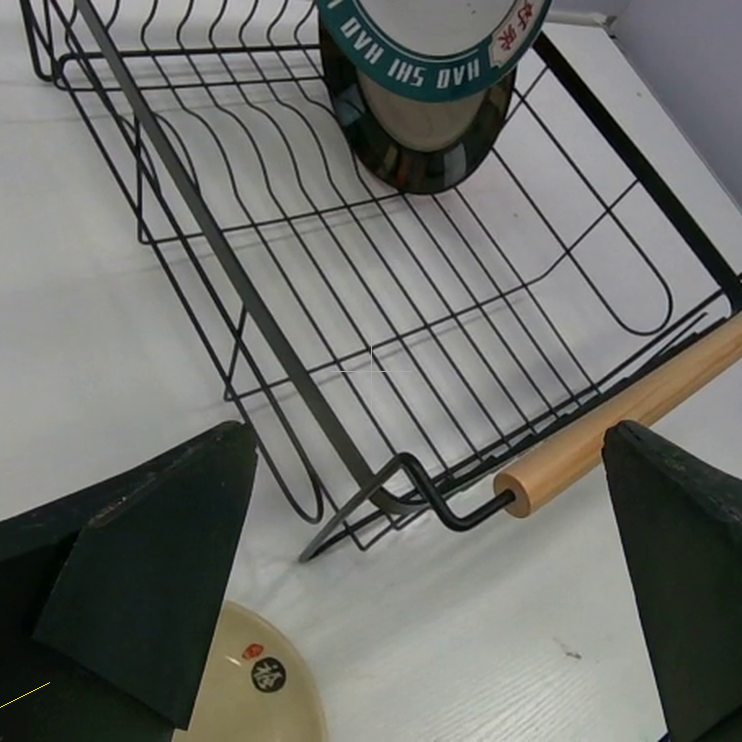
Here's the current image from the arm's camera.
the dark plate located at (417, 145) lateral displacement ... left 0.022 m
